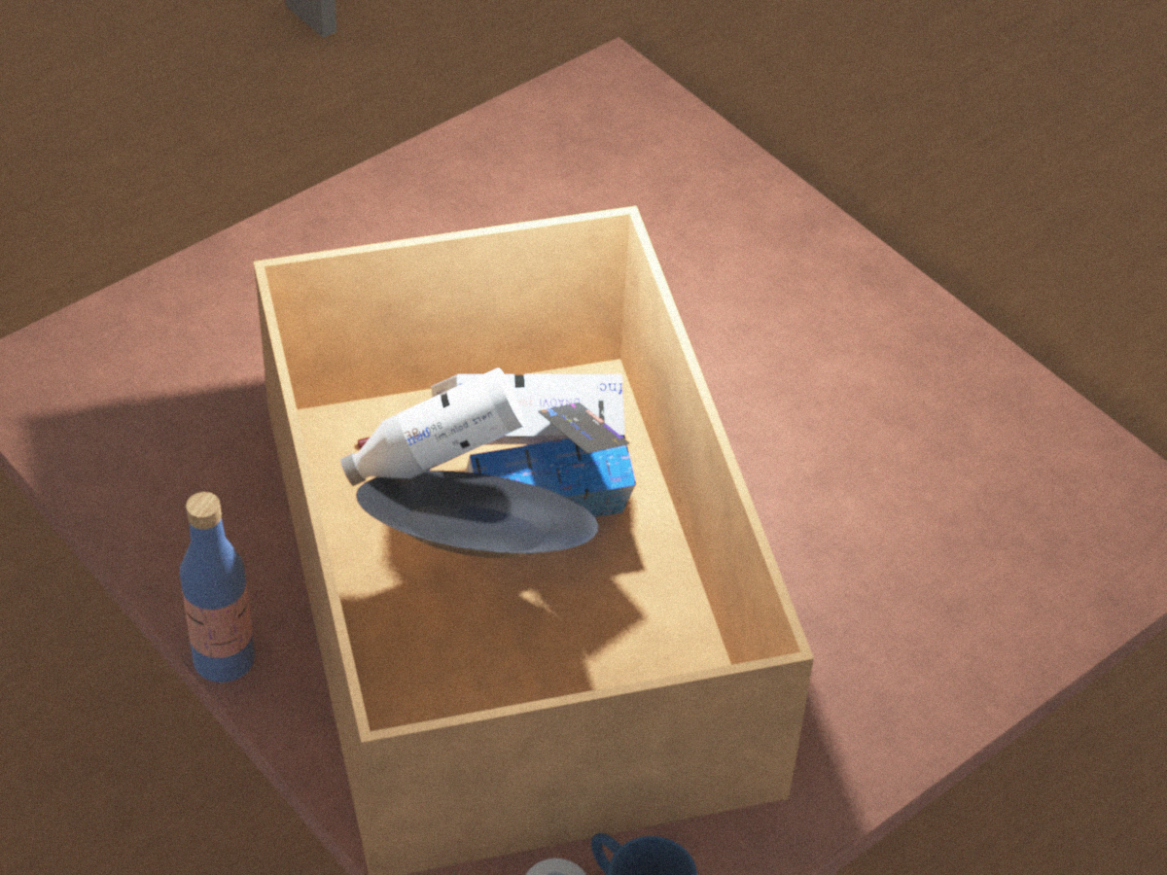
Question: Estimate the real-world distance between the plate at pixel (477, 513) and the bottle at pixel (215, 596). Use feet.
Answer: 0.9 feet

Question: From the camera, how far is the card at pixel (583, 427)? Use feet.
Answer: 7.4 feet

Question: i need the depth for the plate at pixel (477, 513)
Use feet.
Answer: 7.3 feet

Question: Which lies at the greater depth: the bottle at pixel (215, 596) or the spot at (557, 330)?
Answer: The spot at (557, 330)

Question: Tell me if the spot at (758, 727) is beyond 4.5 feet from the camera. (yes/no)
Answer: Yes

Question: Which one is less deep in the scene, the spot at (483, 578) or the spot at (122, 822)?
Answer: The spot at (483, 578)

Question: How far from the card at pixel (583, 427) is the spot at (649, 627)? Use feet.
Answer: 0.7 feet

Question: Say how much deeper the spot at (330, 861) sits than the spot at (649, 627). Use feet.
Answer: 2.3 feet

